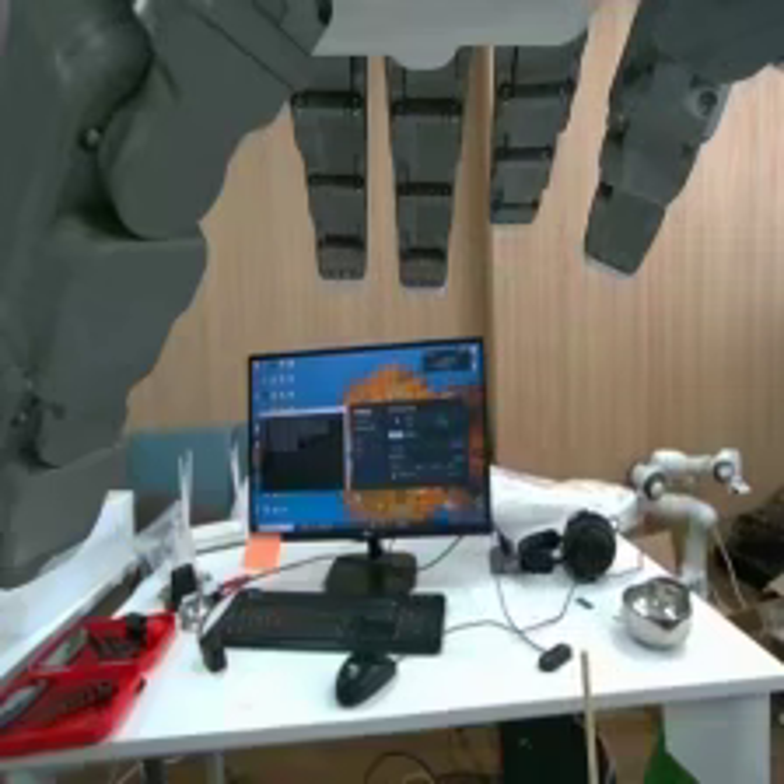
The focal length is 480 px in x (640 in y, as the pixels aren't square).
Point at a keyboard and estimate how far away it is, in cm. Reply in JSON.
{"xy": [253, 617], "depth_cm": 94.3}
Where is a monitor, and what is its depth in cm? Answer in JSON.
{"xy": [372, 446], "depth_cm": 108.0}
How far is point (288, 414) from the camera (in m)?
1.107
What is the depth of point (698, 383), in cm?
279.0
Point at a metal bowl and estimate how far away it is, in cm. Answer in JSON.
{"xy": [656, 614], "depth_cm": 79.6}
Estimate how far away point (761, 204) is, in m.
2.748
